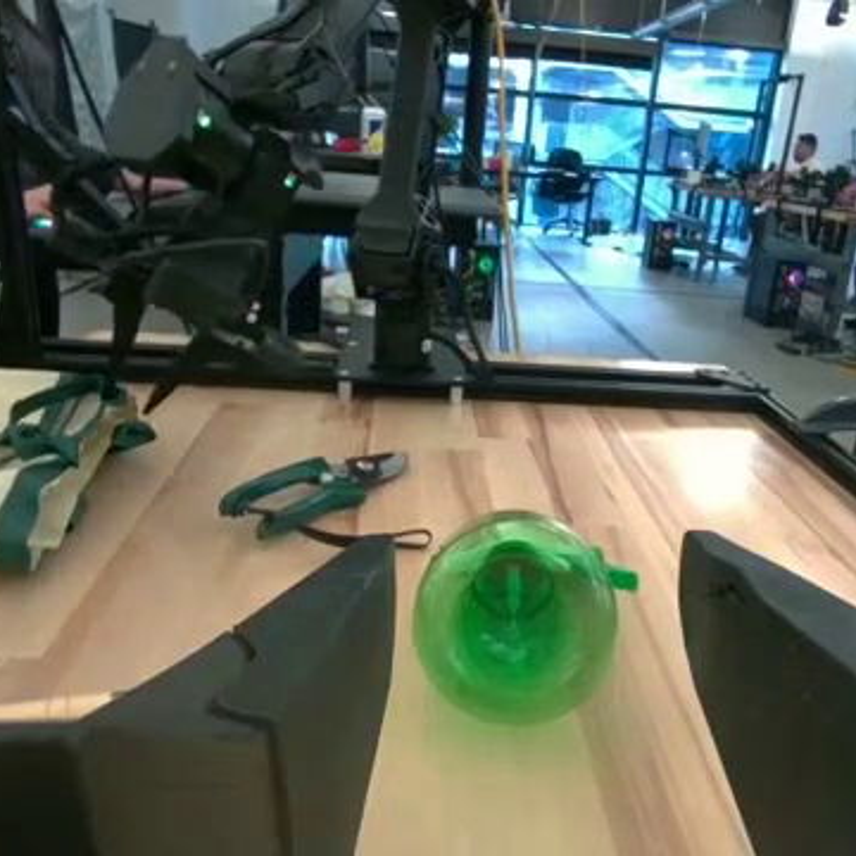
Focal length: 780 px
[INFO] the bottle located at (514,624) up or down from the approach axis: down
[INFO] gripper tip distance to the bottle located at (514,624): 10.0 inches
